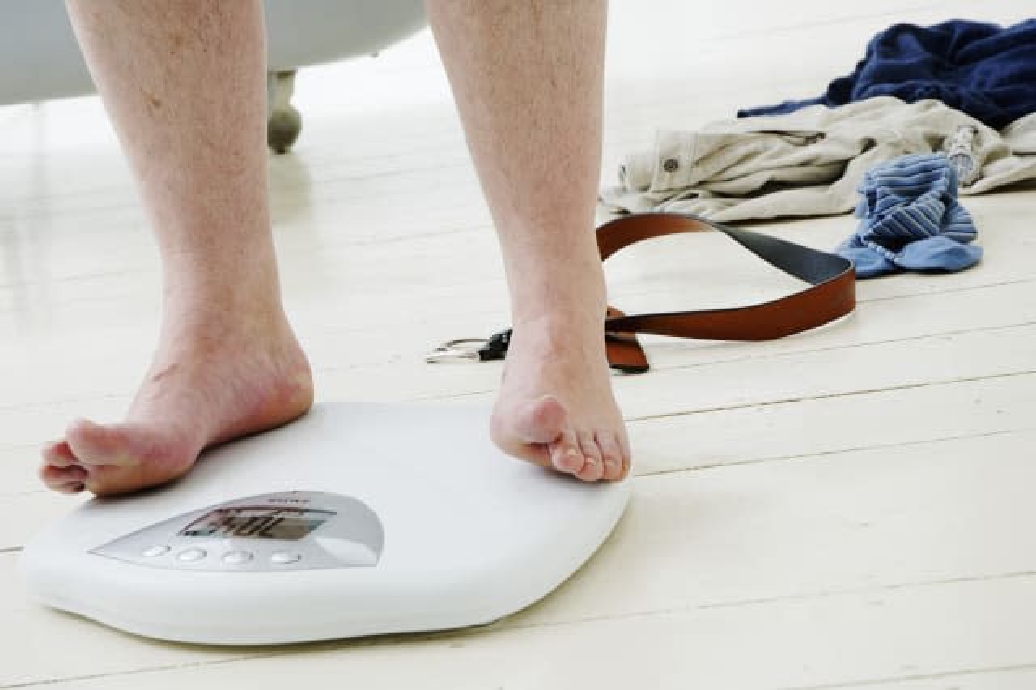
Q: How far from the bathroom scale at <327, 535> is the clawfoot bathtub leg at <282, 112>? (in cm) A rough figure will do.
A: 160 cm.
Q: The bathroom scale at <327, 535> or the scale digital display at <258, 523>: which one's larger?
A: The bathroom scale.
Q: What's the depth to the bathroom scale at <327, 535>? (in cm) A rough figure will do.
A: 110 cm.
